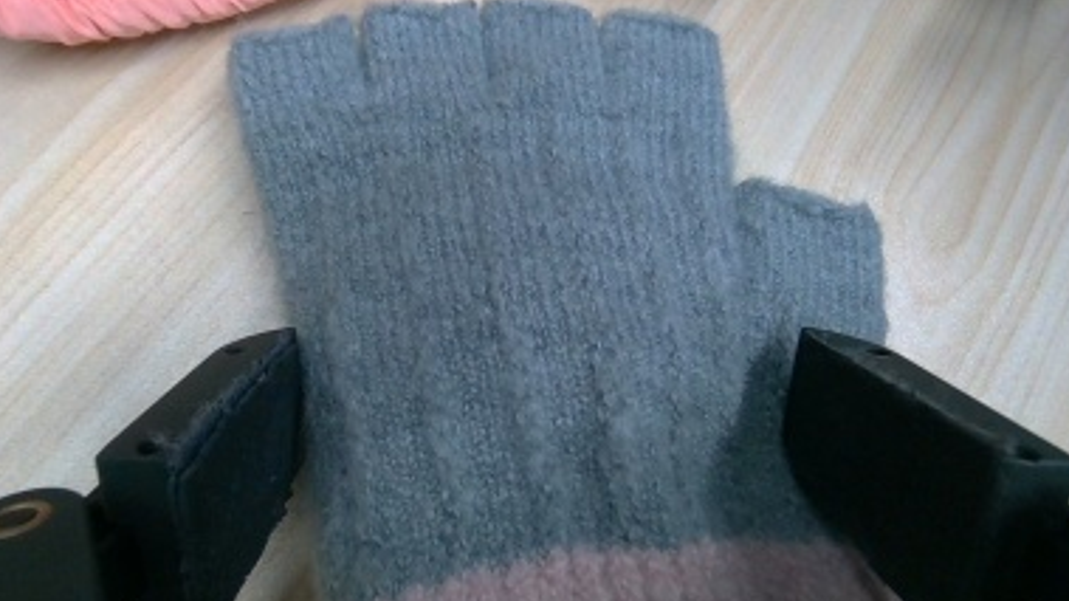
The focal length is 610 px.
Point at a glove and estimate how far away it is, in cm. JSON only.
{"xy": [554, 294], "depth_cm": 8.8}
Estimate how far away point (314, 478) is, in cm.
8.7
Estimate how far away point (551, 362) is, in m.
0.085
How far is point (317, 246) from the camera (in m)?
0.093
